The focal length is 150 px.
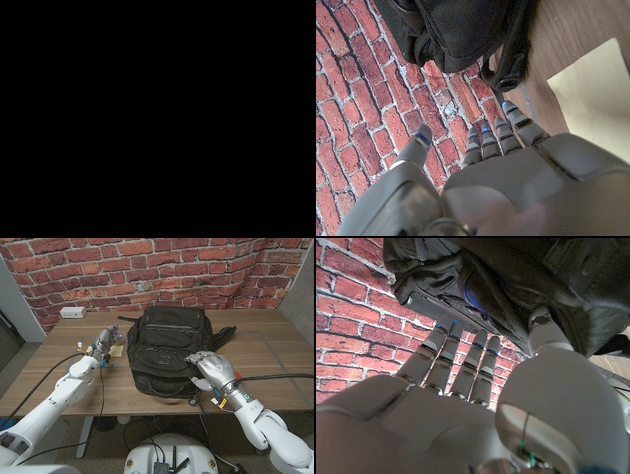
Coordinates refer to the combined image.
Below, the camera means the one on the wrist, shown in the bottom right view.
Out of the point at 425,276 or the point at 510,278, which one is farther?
the point at 425,276

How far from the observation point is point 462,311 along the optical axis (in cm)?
33.1

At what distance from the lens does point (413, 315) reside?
27.42 inches

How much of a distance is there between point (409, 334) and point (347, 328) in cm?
23.0

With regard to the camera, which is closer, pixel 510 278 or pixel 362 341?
pixel 510 278

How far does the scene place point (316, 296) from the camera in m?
0.506

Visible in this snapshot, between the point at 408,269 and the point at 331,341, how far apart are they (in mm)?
555

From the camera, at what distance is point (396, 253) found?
261 mm

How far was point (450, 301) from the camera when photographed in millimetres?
283

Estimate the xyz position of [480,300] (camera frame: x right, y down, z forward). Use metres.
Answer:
(0.008, -0.054, 0.157)

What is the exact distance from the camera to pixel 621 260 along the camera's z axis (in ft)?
0.365

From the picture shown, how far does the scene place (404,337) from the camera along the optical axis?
2.352 feet

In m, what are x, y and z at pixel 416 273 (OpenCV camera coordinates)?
(-0.095, -0.128, 0.251)

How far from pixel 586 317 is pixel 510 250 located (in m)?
0.121

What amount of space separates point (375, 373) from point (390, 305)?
1.049 ft

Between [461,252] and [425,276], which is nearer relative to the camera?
[461,252]

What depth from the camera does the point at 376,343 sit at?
2.206 feet
